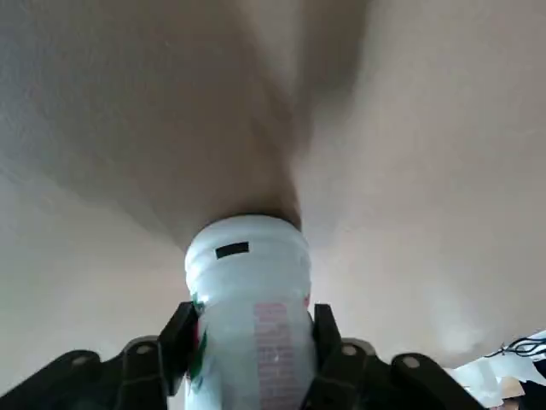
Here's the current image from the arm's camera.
how much left or right till im lined up with the white bottle at (248, 317)
Use mm. 1 mm to the left
